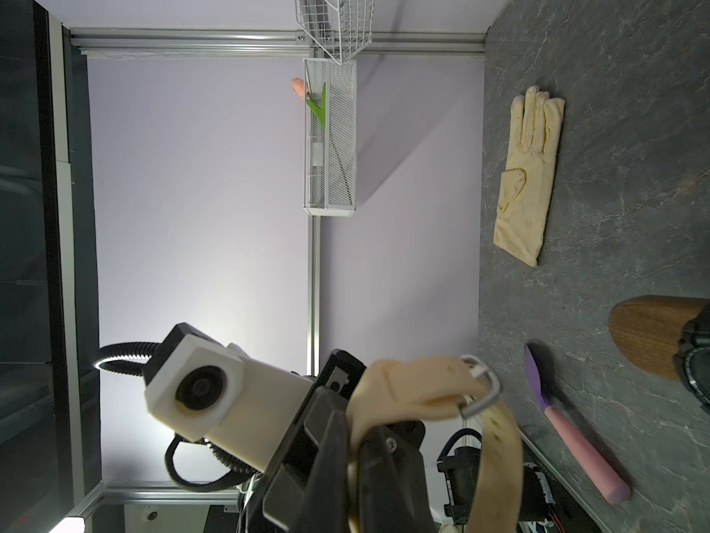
Prompt: Is the spot at pixel (301,77) farther from the camera than the brown wooden stand at (645,332)? Yes or no?
Response: yes

Prompt: Report the depth value at the spot at pixel (205,252). In centimetres, please. Answer in a sentence.
Response: Its depth is about 71.1 centimeters.

Prompt: I want to know how far the spot at pixel (667,390) is from the camera. In centimetres, please. Answer in a sentence.
Response: The camera is 27.7 centimeters from the spot at pixel (667,390).

Prompt: Please compute the straight-line distance between the spot at pixel (205,252) and the brown wooden stand at (645,332). In centimetres, please. Tell me briefly.
Response: Somewhere around 75.7 centimeters.

Prompt: Depth reading at the spot at pixel (254,224), in centimetres? Answer in a sentence.
Response: I'd estimate 70.8 centimeters.

Prompt: How far are the spot at pixel (301,77) and the spot at pixel (254,224) from each other, in centimetres? Tell me briefly.
Response: Looks like 34.4 centimeters.

Prompt: Give me the range from the camera to the spot at pixel (554,279). In centimetres, please. Tell me briefly.
Response: Approximately 42.7 centimeters.

